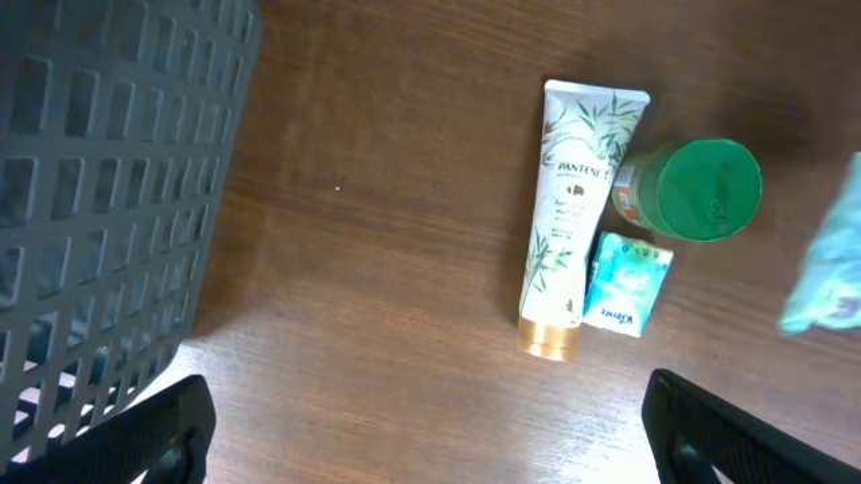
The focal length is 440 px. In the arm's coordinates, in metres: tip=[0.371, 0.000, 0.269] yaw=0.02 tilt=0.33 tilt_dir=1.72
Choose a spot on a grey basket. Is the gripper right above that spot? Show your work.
Grey basket: pixel (127, 69)
Going straight down, the gripper lands at: (445, 239)
Error right in the picture ≈ -0.143 m
Error up in the picture ≈ 0.097 m
Picture right, in the arm's axes = (cos(yaw), sin(yaw)) = (cos(0.02), sin(0.02)) = (1.000, 0.020)
Picture up, in the arm's axes = (-sin(yaw), cos(yaw)) = (-0.020, 1.000)
Move = error right × picture right + error up × picture up = -0.143 × (1.000, 0.020) + 0.097 × (-0.020, 1.000) = (-0.145, 0.094) m
Goal = tip + move = (0.371, 0.000) + (-0.145, 0.094) = (0.226, 0.094) m
Length of the move = √((-0.145)² + 0.094²) = 0.173 m
Lined up (within 0.02 m)? 0.173 ≥ 0.02, so no
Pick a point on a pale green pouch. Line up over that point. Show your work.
Pale green pouch: pixel (632, 262)
Going straight down, the gripper lands at: (445, 239)
Error right in the picture ≈ 0.145 m
Error up in the picture ≈ -0.013 m
Picture right, in the arm's axes = (cos(yaw), sin(yaw)) = (cos(0.02), sin(0.02)) = (1.000, 0.020)
Picture up, in the arm's axes = (-sin(yaw), cos(yaw)) = (-0.020, 1.000)
Move = error right × picture right + error up × picture up = 0.145 × (1.000, 0.020) + (-0.013) × (-0.020, 1.000) = (0.145, -0.010) m
Goal = tip + move = (0.371, 0.000) + (0.145, -0.010) = (0.516, -0.010) m
Length of the move = √(0.145² + (-0.010)²) = 0.145 m
Lined up before the move (within 0.02 m)? 0.145 ≥ 0.02, so no
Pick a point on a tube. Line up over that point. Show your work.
Tube: pixel (593, 113)
Going straight down, the gripper lands at: (445, 239)
Error right in the picture ≈ 0.110 m
Error up in the picture ≈ 0.099 m
Picture right, in the arm's axes = (cos(yaw), sin(yaw)) = (cos(0.02), sin(0.02)) = (1.000, 0.020)
Picture up, in the arm's axes = (-sin(yaw), cos(yaw)) = (-0.020, 1.000)
Move = error right × picture right + error up × picture up = 0.110 × (1.000, 0.020) + 0.099 × (-0.020, 1.000) = (0.108, 0.101) m
Goal = tip + move = (0.371, 0.000) + (0.108, 0.101) = (0.479, 0.101) m
Length of the move = √(0.108² + 0.101²) = 0.148 m
Lined up before the move (within 0.02 m)? 0.148 ≥ 0.02, so no
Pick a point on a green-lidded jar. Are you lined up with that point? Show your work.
Green-lidded jar: pixel (686, 187)
Going straight down, the gripper lands at: (445, 239)
Error right in the picture ≈ 0.152 m
Error up in the picture ≈ 0.045 m
Picture right, in the arm's axes = (cos(yaw), sin(yaw)) = (cos(0.02), sin(0.02)) = (1.000, 0.020)
Picture up, in the arm's axes = (-sin(yaw), cos(yaw)) = (-0.020, 1.000)
Move = error right × picture right + error up × picture up = 0.152 × (1.000, 0.020) + 0.045 × (-0.020, 1.000) = (0.151, 0.048) m
Goal = tip + move = (0.371, 0.000) + (0.151, 0.048) = (0.522, 0.048) m
Length of the move = √(0.151² + 0.048²) = 0.158 m
Lined up (within 0.02 m)? 0.158 ≥ 0.02, so no
